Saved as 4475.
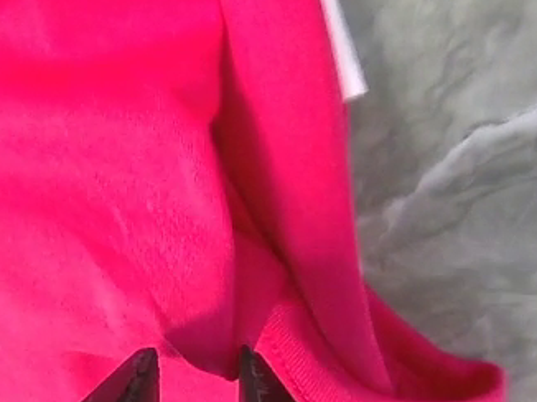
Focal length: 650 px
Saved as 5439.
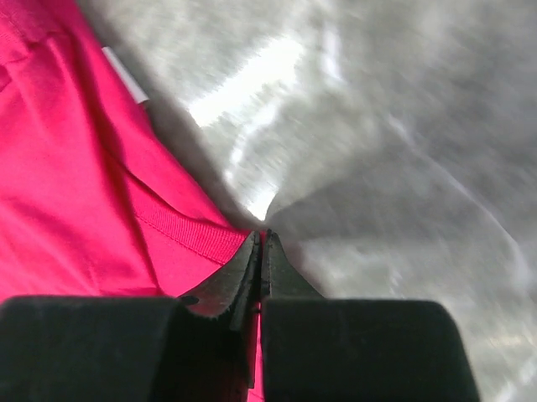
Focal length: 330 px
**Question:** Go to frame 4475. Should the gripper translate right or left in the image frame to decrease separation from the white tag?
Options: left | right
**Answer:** right

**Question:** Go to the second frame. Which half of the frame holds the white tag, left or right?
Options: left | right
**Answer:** left

